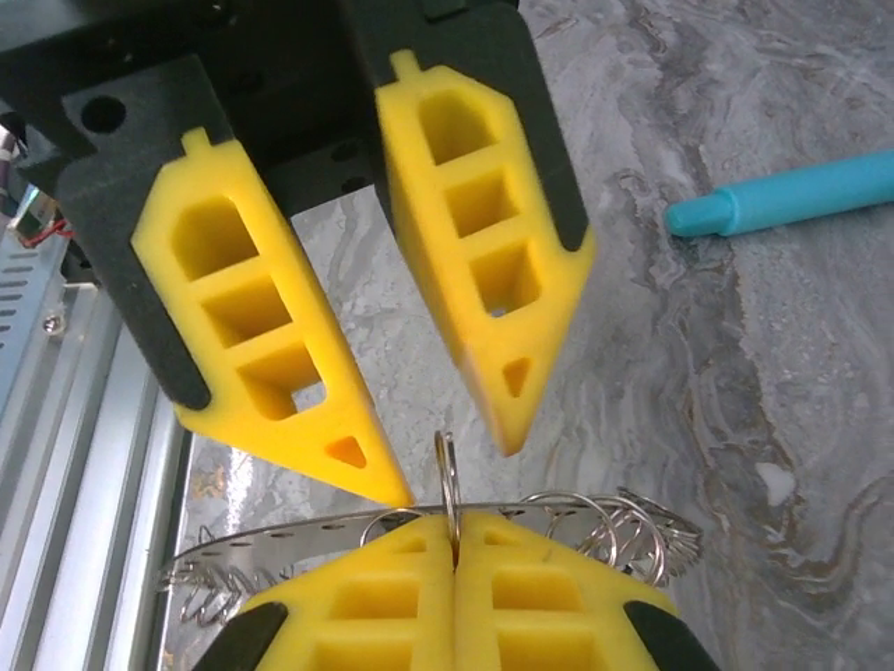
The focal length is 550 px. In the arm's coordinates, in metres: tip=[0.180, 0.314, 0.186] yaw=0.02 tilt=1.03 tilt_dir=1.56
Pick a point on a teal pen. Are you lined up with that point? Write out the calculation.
Teal pen: at (845, 185)
Going straight down, the gripper lands at: (435, 634)
Error right in the picture ≈ 0.256 m
Error up in the picture ≈ 0.241 m
Picture right, in the arm's axes = (cos(yaw), sin(yaw)) = (cos(0.02), sin(0.02)) = (1.000, 0.020)
Picture up, in the arm's axes = (-sin(yaw), cos(yaw)) = (-0.020, 1.000)
Move = error right · picture right + error up · picture up = 0.256 · (1.000, 0.020) + 0.241 · (-0.020, 1.000) = (0.251, 0.246) m
Goal = tip + move = (0.180, 0.314) + (0.251, 0.246) = (0.431, 0.560) m
Length of the move = √(0.251² + 0.246²) = 0.351 m
Lined up (within 0.02 m)? 0.351 ≥ 0.02, so no
